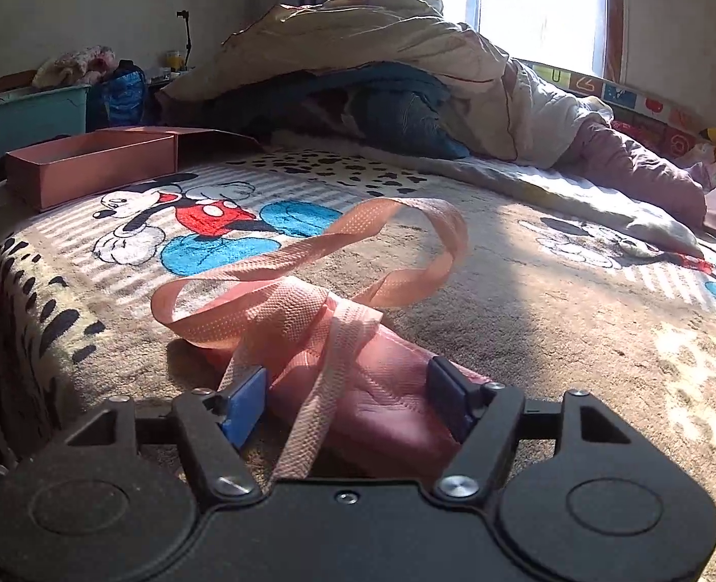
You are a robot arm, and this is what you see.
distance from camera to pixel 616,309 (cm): 24.1
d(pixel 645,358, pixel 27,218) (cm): 61.2
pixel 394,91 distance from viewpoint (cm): 67.5
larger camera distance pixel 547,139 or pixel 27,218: pixel 547,139
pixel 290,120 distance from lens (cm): 76.9
